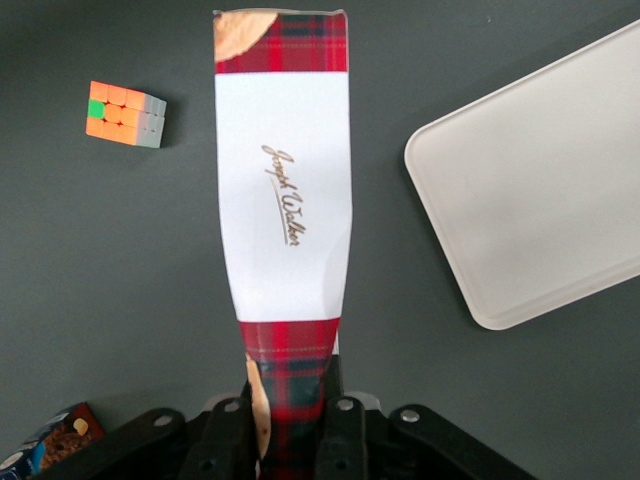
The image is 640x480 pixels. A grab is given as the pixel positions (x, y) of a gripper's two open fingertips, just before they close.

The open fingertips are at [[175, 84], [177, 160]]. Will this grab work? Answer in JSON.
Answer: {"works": false, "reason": "misses"}

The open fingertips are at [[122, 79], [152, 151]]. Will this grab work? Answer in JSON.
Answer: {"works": true}

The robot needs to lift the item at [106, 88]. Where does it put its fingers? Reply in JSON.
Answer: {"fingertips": [[126, 156], [140, 78]]}

